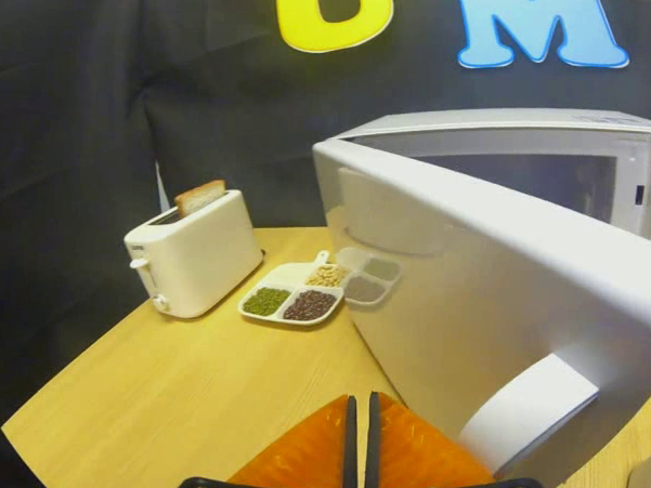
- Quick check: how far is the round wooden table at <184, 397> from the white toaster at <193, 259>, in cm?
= 23.9
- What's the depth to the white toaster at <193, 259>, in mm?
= 515
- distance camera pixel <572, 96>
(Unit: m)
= 0.511
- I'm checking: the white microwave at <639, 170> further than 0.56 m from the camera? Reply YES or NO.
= NO
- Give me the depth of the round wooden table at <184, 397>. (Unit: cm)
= 36.0
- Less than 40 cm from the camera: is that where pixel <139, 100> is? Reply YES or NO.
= NO
